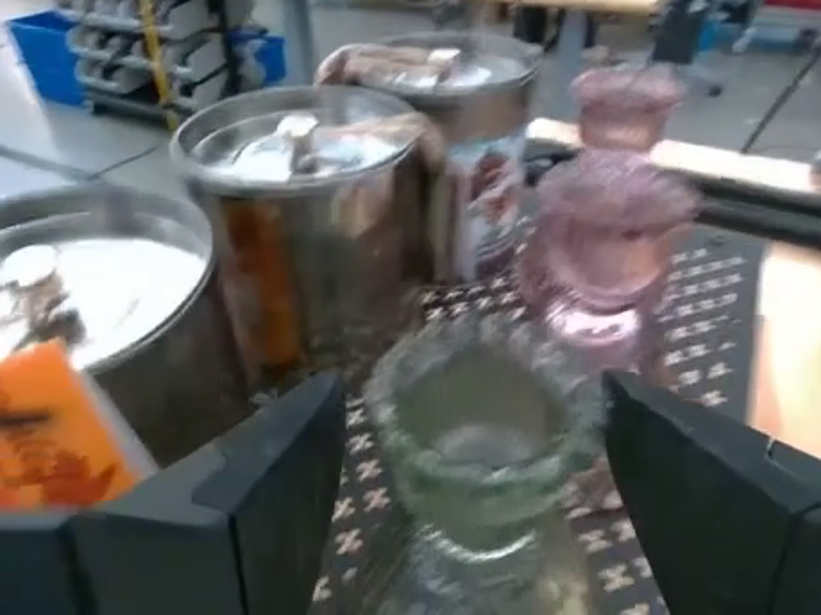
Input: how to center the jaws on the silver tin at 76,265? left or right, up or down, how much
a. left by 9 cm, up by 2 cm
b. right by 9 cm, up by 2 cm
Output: a
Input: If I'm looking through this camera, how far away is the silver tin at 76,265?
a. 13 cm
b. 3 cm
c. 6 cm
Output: a
